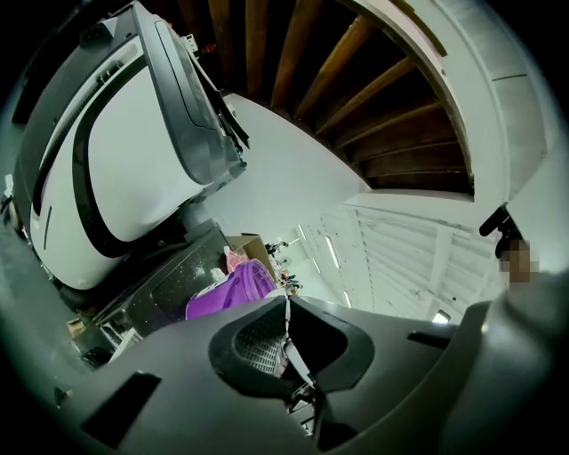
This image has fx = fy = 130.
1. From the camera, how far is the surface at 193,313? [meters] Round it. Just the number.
0.2
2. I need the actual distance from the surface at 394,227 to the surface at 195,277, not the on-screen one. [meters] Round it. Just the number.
2.4
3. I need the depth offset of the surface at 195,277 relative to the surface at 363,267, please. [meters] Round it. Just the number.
-3.0
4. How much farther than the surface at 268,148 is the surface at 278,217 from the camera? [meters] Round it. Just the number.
0.3
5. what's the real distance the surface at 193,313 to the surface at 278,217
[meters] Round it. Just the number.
1.4
